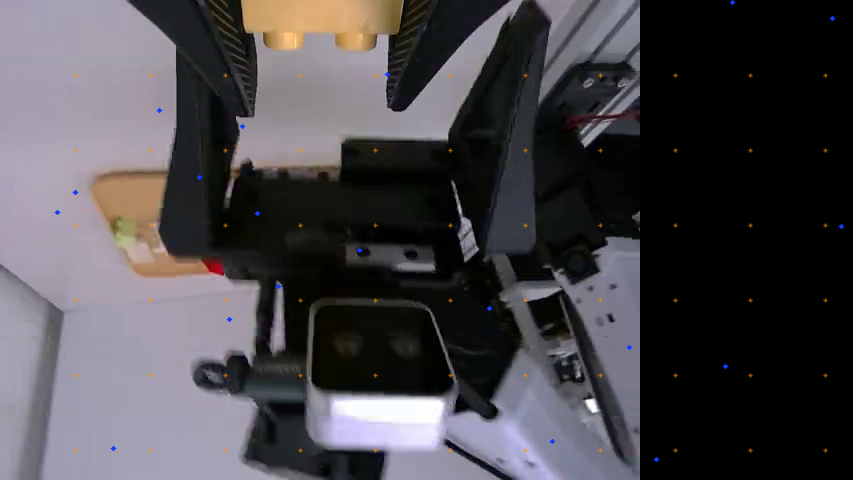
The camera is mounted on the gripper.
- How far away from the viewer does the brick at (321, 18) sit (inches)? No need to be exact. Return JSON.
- {"value_in": 3}
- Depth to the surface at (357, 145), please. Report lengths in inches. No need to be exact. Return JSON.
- {"value_in": 7}
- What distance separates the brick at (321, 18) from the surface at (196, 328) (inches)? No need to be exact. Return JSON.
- {"value_in": 31}
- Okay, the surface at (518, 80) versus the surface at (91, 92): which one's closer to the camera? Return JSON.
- {"value": "surface at (518, 80)"}
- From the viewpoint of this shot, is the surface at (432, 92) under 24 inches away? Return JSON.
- {"value": true}
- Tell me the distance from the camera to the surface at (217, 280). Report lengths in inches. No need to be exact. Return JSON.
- {"value_in": 30}
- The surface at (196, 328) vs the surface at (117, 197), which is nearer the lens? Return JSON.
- {"value": "surface at (117, 197)"}
